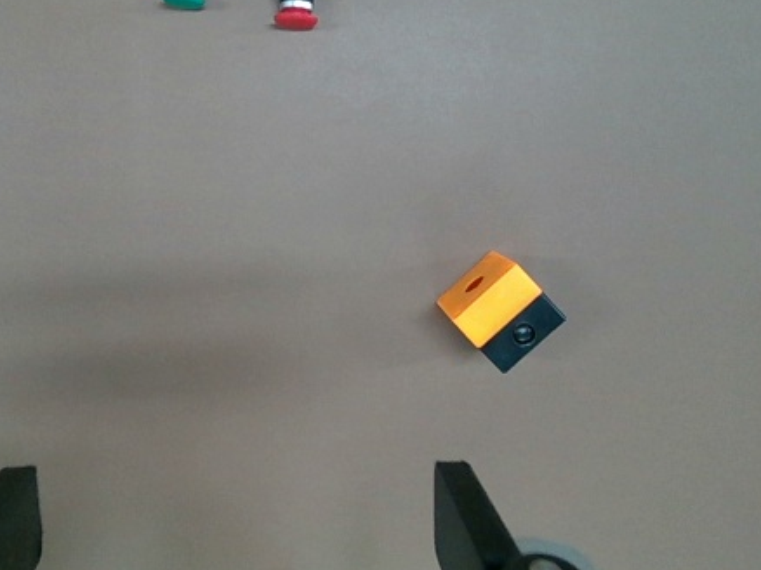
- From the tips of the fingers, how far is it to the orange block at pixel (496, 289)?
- Estimated at 44.3cm.
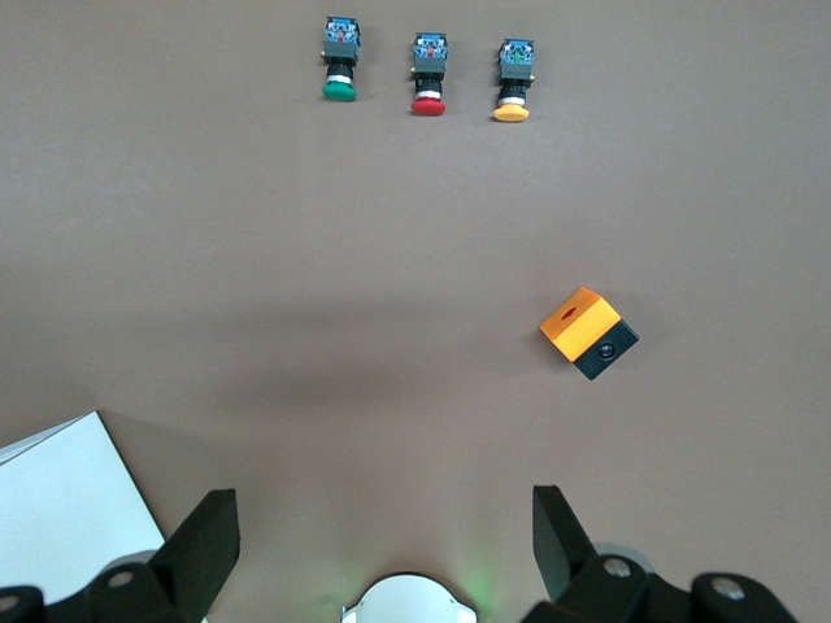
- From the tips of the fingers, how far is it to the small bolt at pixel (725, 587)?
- Estimated at 9.8cm.
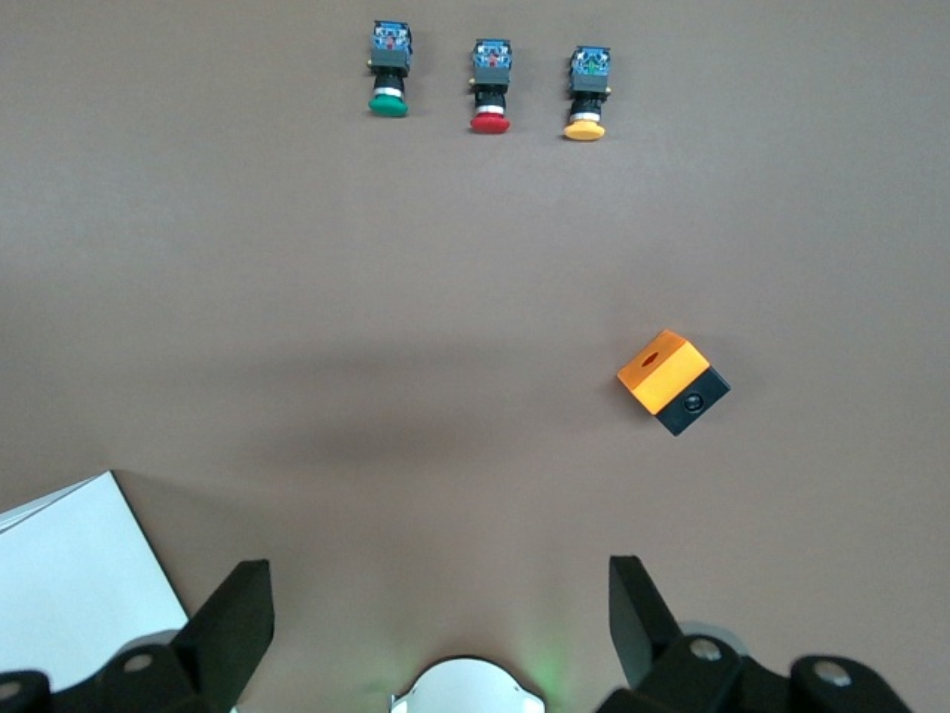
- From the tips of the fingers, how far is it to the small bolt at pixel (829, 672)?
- Estimated at 9.8cm.
